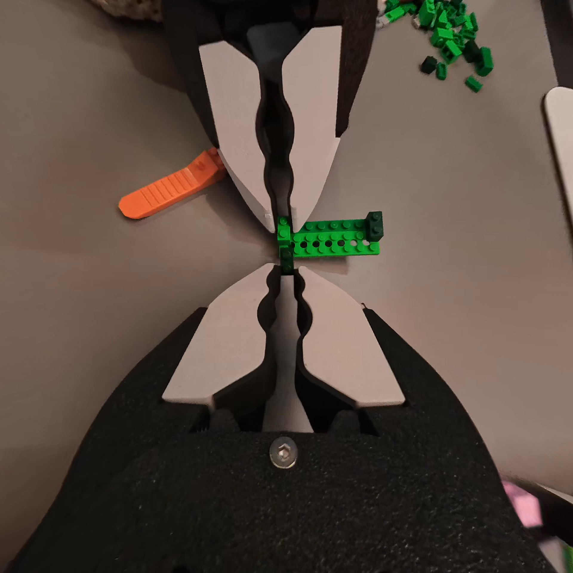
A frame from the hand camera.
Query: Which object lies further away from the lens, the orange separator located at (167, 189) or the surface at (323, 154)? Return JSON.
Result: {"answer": "orange separator located at (167, 189)"}
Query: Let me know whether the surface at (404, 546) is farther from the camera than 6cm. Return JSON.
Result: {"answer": false}
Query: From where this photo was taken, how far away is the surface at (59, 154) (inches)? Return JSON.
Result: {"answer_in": 5.8}
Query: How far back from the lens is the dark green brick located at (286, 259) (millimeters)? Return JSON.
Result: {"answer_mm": 139}
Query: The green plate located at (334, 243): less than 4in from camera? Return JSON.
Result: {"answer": false}
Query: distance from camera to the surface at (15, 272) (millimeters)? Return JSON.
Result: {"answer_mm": 132}
